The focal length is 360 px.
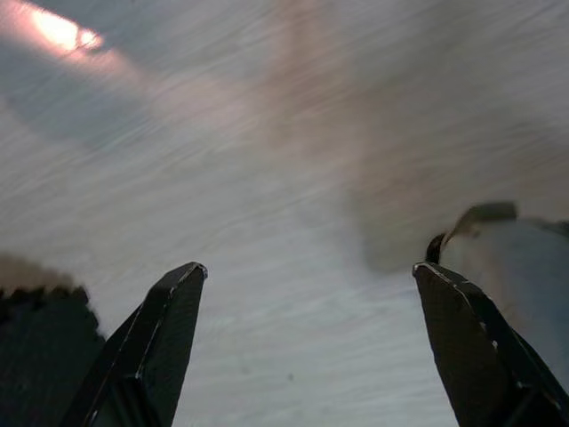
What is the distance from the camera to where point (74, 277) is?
0.745 m

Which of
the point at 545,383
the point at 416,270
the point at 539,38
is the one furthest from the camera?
the point at 539,38

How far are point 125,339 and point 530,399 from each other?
0.246 feet

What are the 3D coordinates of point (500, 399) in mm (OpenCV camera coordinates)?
(41, 36, 68)

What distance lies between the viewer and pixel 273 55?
0.530m

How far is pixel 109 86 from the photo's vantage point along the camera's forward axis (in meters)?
0.608

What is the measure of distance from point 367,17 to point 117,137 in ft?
1.438

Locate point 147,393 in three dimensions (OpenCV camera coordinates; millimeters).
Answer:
(-26, 34, 66)

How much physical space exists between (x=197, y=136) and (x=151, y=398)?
1.819 feet

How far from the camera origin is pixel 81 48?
0.618 m

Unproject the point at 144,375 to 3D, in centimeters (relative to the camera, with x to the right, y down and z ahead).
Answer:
(-2.6, 3.0, 6.6)

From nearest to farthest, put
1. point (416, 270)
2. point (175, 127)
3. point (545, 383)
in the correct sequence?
point (545, 383) → point (416, 270) → point (175, 127)

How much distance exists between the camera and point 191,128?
58.5 cm

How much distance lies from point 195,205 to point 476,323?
584 millimetres

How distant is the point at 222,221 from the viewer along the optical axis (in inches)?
24.39

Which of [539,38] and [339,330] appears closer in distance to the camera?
[539,38]

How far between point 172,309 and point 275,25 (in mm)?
530

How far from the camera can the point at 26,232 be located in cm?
74.6

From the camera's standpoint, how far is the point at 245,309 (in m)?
0.653

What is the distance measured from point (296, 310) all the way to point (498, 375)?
1.902 ft

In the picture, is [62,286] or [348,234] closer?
[348,234]

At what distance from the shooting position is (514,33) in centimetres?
44.5

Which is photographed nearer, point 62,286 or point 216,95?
point 216,95
